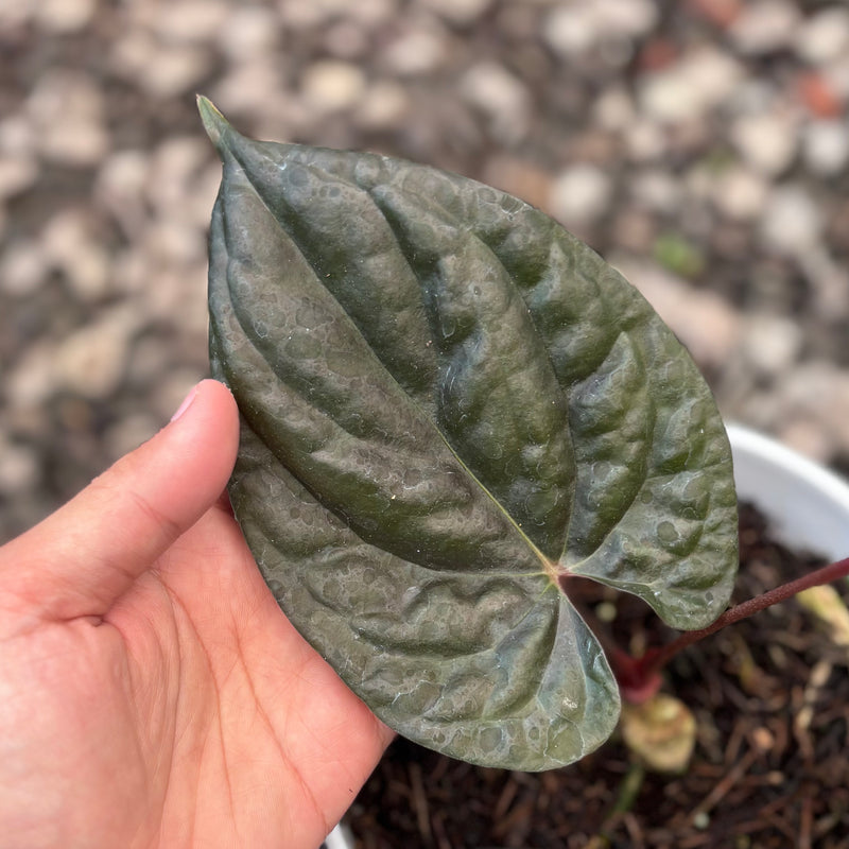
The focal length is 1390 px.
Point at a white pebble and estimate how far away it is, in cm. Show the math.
Position in the image: (690, 86)
Edges: (642, 106), (739, 65)
Size in pixels = sqrt((739 - 642)^2 + (106 - 65)^2) = 105 px
Actual size ≈ 3.9 cm
Distance = focal length * actual size / size in pixels = 1390 * 3.9 / 105 = 51.6 cm
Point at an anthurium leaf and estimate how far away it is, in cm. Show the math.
Position in the image: (454, 444)
Edges: (210, 104), (613, 725)
Size in pixels = sqrt((613 - 210)^2 + (725 - 104)^2) = 740 px
Actual size ≈ 15.5 cm
Distance = focal length * actual size / size in pixels = 1390 * 15.5 / 740 = 29.1 cm
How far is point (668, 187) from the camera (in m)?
0.51
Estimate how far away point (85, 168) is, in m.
0.52
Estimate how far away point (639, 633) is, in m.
0.39
